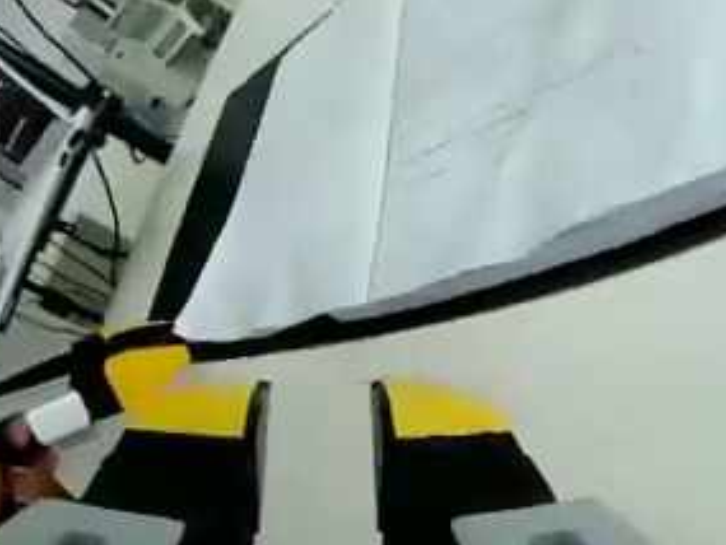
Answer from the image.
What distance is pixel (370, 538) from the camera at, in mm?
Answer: 196 mm
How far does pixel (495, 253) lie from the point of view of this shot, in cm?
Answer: 19.7 cm
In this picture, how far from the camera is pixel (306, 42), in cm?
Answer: 46.2 cm
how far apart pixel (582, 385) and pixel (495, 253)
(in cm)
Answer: 6.0 cm
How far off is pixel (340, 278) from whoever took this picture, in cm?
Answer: 26.5 cm
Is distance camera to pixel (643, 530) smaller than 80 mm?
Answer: No
